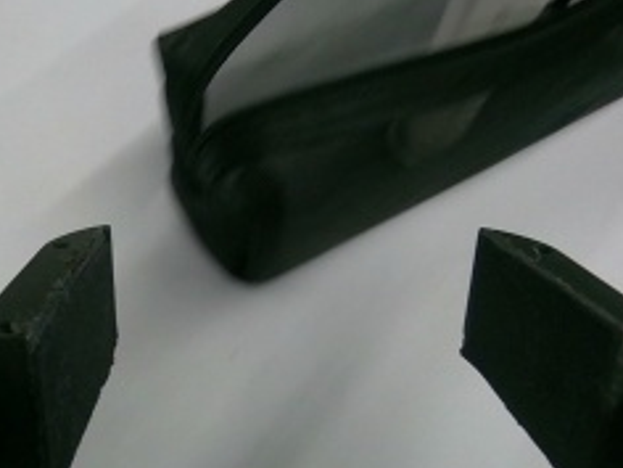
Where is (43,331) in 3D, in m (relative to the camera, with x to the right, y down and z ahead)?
(-0.033, 0.012, 0.067)

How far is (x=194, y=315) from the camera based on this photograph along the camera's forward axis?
0.179m

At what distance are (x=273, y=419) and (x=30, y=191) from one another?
0.113 m

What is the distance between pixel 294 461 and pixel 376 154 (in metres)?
0.089

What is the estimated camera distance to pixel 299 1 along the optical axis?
175mm

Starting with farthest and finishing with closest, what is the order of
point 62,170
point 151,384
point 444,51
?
point 62,170, point 151,384, point 444,51

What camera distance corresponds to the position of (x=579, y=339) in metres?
0.080

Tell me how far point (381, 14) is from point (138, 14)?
4.07 inches

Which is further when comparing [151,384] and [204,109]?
[151,384]

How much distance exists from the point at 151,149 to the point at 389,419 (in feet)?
0.402

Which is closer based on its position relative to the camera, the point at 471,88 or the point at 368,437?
the point at 471,88

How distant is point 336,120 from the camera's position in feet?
0.440

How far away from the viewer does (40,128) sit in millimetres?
203

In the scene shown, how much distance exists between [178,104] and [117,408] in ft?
0.295

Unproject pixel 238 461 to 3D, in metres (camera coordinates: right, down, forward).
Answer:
(-0.021, 0.065, 0.162)

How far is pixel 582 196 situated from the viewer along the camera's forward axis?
22.1 cm

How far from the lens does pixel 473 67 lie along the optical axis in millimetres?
144

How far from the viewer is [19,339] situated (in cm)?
6.3

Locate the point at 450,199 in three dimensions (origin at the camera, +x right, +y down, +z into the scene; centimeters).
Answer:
(4.9, -1.2, 21.3)

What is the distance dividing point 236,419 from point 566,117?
15.3 cm

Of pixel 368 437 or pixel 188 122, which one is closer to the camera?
pixel 188 122

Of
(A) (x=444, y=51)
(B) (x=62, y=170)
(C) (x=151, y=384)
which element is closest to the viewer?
(A) (x=444, y=51)

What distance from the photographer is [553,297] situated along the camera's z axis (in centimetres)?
8.5
